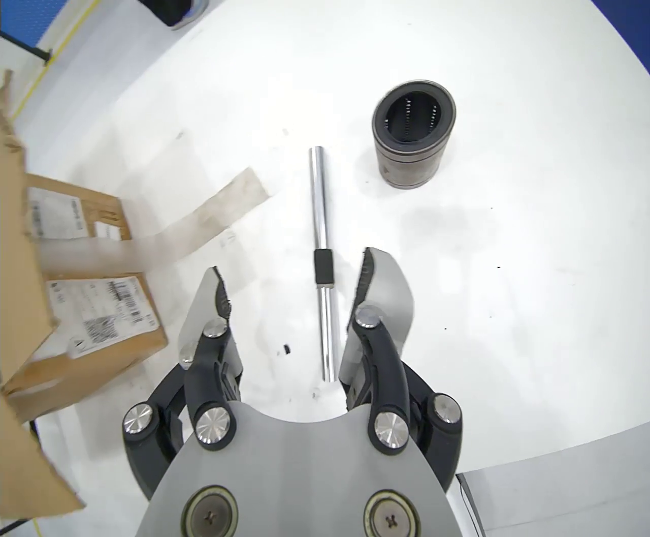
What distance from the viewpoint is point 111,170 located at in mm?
377

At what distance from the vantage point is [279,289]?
262 millimetres

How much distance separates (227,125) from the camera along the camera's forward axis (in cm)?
29.5

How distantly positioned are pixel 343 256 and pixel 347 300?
4.2 centimetres

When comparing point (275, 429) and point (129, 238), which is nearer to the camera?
point (275, 429)

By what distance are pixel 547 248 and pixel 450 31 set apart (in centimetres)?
21.4

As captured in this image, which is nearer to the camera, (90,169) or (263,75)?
(263,75)

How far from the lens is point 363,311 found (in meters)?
0.08

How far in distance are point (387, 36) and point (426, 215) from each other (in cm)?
18.7

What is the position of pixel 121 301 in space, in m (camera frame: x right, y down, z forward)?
(-0.216, 0.044, 0.283)

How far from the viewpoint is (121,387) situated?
34.1cm

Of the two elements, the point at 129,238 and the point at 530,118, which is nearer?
the point at 530,118

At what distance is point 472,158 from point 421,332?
0.513 ft

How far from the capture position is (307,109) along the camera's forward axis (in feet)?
0.84

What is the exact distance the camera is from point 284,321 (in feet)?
0.85

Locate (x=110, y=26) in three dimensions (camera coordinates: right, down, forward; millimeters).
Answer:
(-1408, -1702, 1581)

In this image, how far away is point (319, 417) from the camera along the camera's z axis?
0.783 feet
